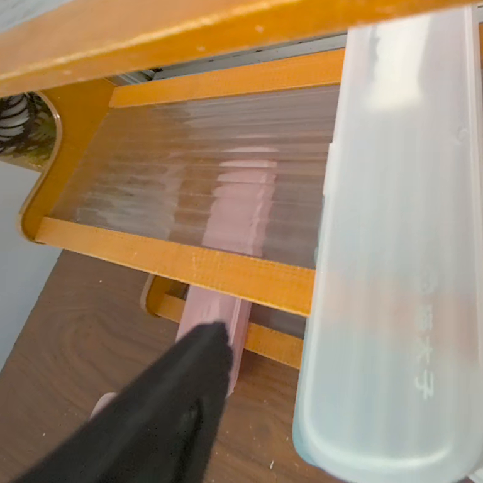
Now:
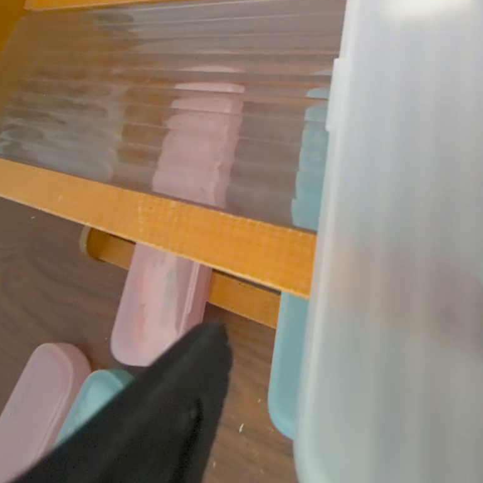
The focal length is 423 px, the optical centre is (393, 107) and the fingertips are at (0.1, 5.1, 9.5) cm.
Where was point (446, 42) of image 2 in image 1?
[403, 127]
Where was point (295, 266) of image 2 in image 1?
[301, 293]
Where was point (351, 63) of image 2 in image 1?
[340, 145]
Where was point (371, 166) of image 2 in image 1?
[353, 217]
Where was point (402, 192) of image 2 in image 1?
[372, 235]
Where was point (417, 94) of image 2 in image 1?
[385, 165]
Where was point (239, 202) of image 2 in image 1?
[270, 251]
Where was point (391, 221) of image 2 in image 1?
[363, 255]
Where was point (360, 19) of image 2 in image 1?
[347, 112]
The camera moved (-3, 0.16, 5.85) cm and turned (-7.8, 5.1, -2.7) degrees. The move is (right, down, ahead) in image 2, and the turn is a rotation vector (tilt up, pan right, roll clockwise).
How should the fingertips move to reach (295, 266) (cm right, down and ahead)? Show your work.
Same point in image 1: (301, 293)
Lens distortion: small, but non-square pixels can throw off triangulation
Depth ≈ 14.3 cm
Right of the camera ≈ -3.3 cm
Down from the camera ≈ 5.0 cm
Offset = (right, down, depth) - fingertips = (-3.3, 5.0, 14.3) - (0.1, 5.1, 9.5) = (-3.4, -0.1, 4.8) cm
Between the fingers? no
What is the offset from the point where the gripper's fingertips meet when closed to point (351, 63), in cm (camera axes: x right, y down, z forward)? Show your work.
Same point in image 1: (340, 145)
Lens distortion: small
With the camera's turn undone = (340, 145) rotated by (7.8, -5.1, 2.7) degrees = (301, 84)
Shift in x = 301 - 351 = -50 px
Pixels from centre = 301 - 393 = -92 px
Depth = (focal length * move right - pixels from centre * move ahead) / shift = (423 * (-3) - (-92) * 5.85) / (-50) = (-1269 - (-538.2)) / (-50) = -730.8 / (-50) = 14.6 cm
Right of the camera = (x - centre x) * depth / focal length = (351 - 393) * 14.6 / 423 = -1.4 cm
Down from the camera = (y - centre y) * depth / focal length = (63 - 107) * 14.6 / 423 = -1.5 cm
Offset = (right, down, depth) - fingertips = (-1.4, -1.5, 14.6) - (0.1, 5.1, 9.5) = (-1.5, -6.6, 5.1) cm
Between the fingers? no
